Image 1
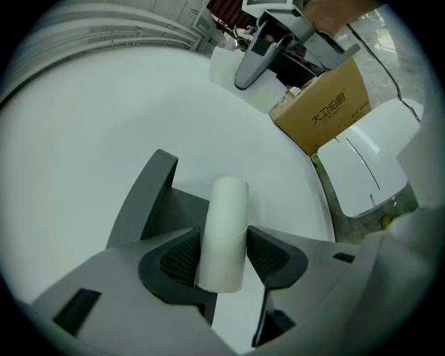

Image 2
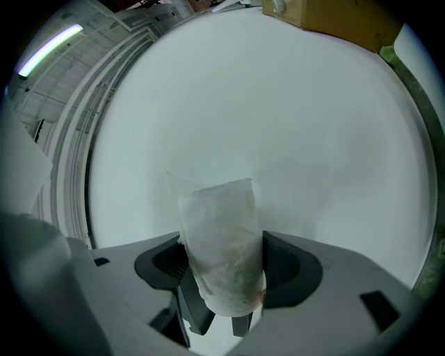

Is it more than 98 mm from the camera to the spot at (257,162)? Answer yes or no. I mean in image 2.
Yes
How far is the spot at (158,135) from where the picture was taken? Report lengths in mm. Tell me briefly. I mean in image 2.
The spot at (158,135) is at a depth of 266 mm.
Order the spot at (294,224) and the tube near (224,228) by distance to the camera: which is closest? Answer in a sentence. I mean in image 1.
Between the tube near (224,228) and the spot at (294,224), the nearer to the camera turns out to be the tube near (224,228).
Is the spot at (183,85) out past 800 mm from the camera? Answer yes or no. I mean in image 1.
No
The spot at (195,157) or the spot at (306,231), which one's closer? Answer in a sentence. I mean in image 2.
Of the spot at (306,231) and the spot at (195,157), the one in front from the camera's view is the spot at (306,231).
